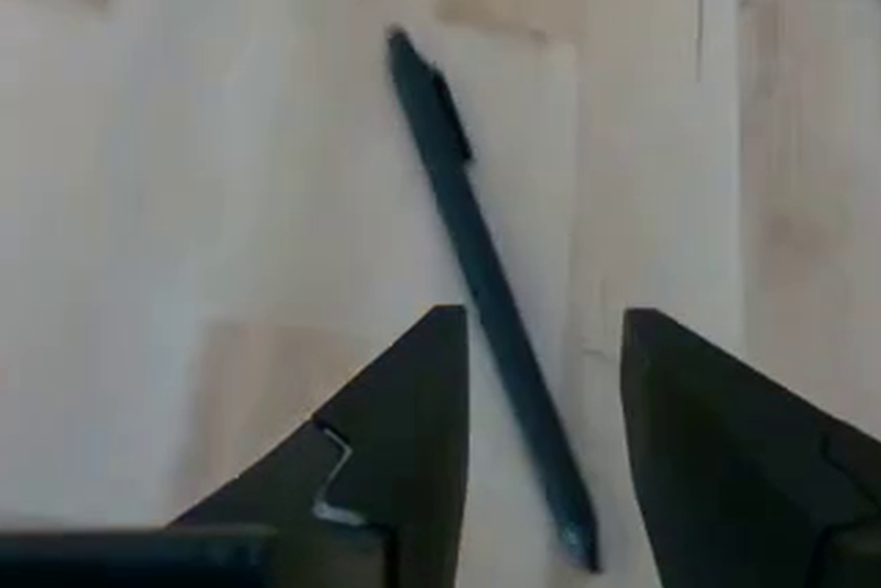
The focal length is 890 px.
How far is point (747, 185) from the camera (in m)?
0.242
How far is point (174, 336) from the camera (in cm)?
21.1
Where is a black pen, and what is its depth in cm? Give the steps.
Pixel: (424, 94)
Edges: (402, 31), (594, 569)
Span in the image = √((594 - 402)² + (569 - 31)²) = 571 px
Real span ≈ 14.4 cm
Depth = focal length · real span / span in the image = 890 · 14.4 / 571 = 22.4 cm
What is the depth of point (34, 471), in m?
0.197
